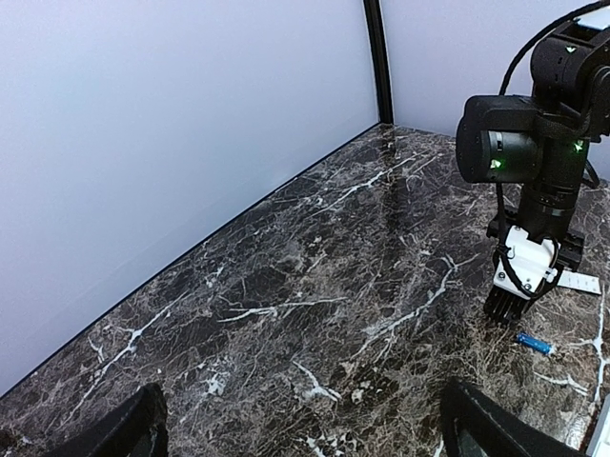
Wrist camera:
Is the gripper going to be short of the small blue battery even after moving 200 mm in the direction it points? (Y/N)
N.
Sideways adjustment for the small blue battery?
Lining my fingers up with the small blue battery takes a sideways move of 245 mm to the right.
